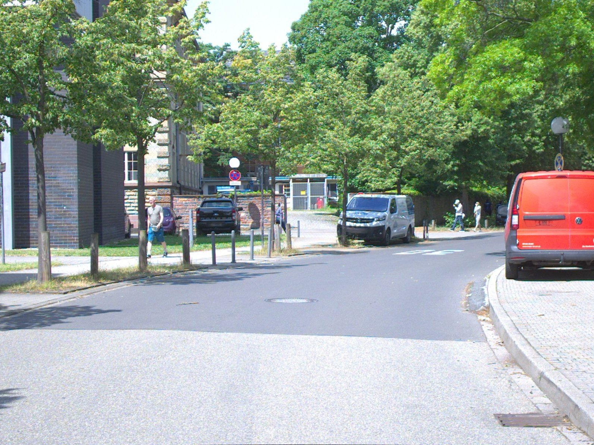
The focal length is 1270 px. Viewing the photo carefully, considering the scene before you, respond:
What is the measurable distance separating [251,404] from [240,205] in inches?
1798

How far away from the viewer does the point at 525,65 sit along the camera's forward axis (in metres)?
30.9

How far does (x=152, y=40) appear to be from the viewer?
72.3ft

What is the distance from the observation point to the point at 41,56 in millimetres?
21211

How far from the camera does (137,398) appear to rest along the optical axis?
9.82m

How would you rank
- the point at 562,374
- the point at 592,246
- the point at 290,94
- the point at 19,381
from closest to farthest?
the point at 562,374, the point at 19,381, the point at 592,246, the point at 290,94

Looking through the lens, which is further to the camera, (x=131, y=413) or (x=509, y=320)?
(x=509, y=320)

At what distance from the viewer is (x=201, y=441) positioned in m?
8.16

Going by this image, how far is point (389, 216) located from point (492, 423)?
38.1 m

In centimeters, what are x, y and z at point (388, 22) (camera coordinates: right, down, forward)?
(558, -1205, 7715)

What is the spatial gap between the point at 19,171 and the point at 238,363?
2947cm

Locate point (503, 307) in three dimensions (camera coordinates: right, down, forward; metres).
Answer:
(2.57, 1.06, 15.87)

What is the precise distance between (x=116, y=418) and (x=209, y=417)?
65 centimetres

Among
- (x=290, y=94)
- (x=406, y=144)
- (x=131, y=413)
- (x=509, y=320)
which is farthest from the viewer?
(x=406, y=144)

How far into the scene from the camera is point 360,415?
29.7ft

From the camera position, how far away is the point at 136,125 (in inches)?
926

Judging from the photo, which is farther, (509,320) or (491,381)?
(509,320)

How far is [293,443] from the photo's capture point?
8.02 metres

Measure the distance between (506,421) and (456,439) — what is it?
80cm

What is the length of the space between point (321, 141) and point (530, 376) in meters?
27.6

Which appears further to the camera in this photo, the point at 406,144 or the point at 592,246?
the point at 406,144

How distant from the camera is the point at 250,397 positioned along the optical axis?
388 inches

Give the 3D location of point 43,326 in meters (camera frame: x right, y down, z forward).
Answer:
(-3.12, 1.28, 15.66)
